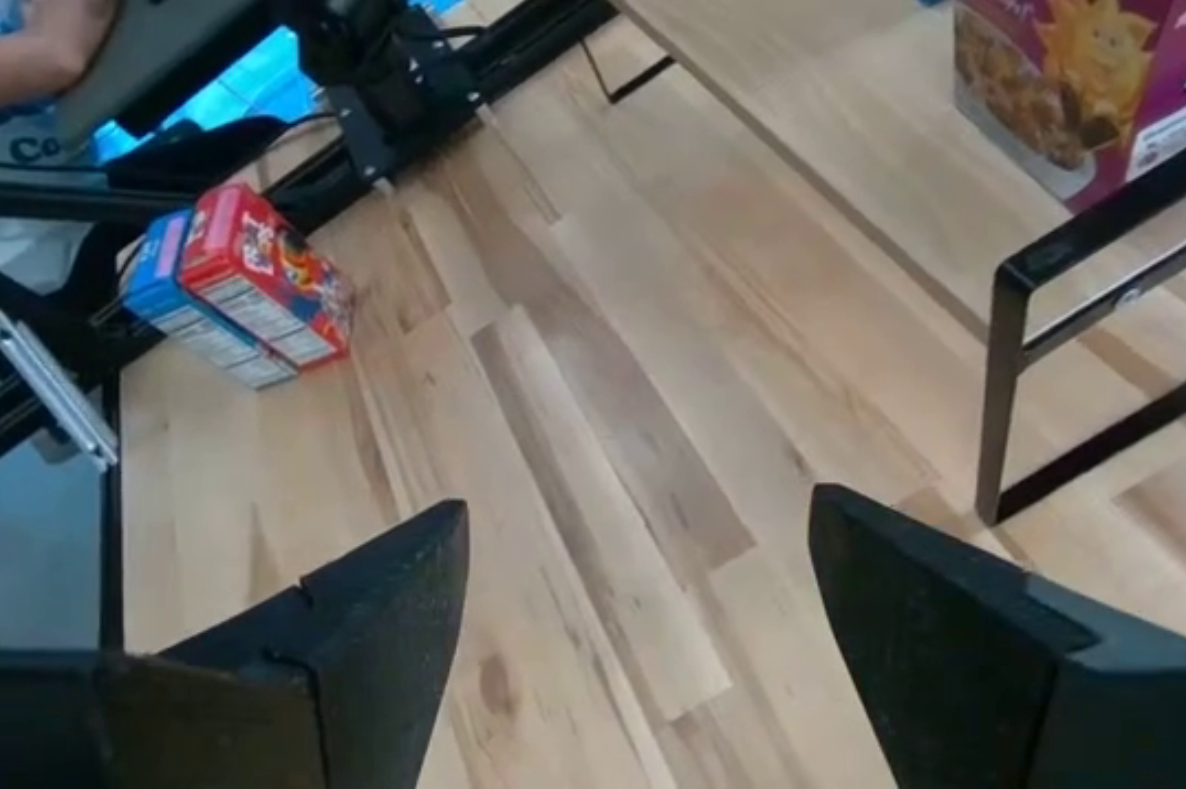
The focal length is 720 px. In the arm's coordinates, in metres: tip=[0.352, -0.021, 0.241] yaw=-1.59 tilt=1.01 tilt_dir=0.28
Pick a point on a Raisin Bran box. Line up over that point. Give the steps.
Raisin Bran box: pixel (1101, 76)
Going straight down, the gripper lands at: (845, 731)
Error right in the image ≈ 0.105 m
Error up in the image ≈ 0.108 m
Image right, in the arm's axes = (cos(yaw), sin(yaw)) = (cos(-1.59), sin(-1.59)) = (-0.019, -1.000)
Image up, in the arm's axes = (-sin(yaw), cos(yaw)) = (1.000, -0.019)
Move = error right × image right + error up × image up = 0.105 × (-0.019, -1.000) + 0.108 × (1.000, -0.019) = (0.106, -0.107) m
Goal = tip + move = (0.352, -0.021) + (0.106, -0.107) = (0.458, -0.128) m
Distance to move = √(0.106² + (-0.107)²) = 0.151 m
Lined up before the move (within 0.02 m)? 0.151 ≥ 0.02, so no
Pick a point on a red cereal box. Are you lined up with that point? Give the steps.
Red cereal box: pixel (254, 272)
Going straight down, the gripper lands at: (845, 731)
Error right in the image ≈ -0.301 m
Error up in the image ≈ 0.279 m
Image right, in the arm's axes = (cos(yaw), sin(yaw)) = (cos(-1.59), sin(-1.59)) = (-0.019, -1.000)
Image up, in the arm's axes = (-sin(yaw), cos(yaw)) = (1.000, -0.019)
Move = error right × image right + error up × image up = -0.301 × (-0.019, -1.000) + 0.279 × (1.000, -0.019) = (0.285, 0.296) m
Goal = tip + move = (0.352, -0.021) + (0.285, 0.296) = (0.637, 0.275) m
Distance to move = √(0.285² + 0.296²) = 0.411 m
Lined up (within 0.02 m)? 0.411 ≥ 0.02, so no
